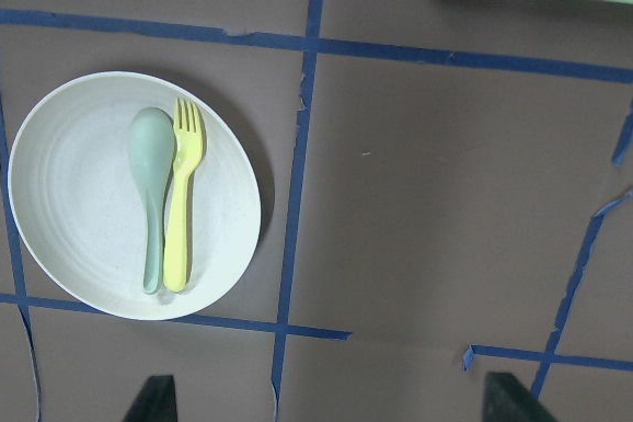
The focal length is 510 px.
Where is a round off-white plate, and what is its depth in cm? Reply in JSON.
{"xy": [75, 220], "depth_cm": 42.7}
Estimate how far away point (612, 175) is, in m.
0.389
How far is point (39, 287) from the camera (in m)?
0.463
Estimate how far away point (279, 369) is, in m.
0.480
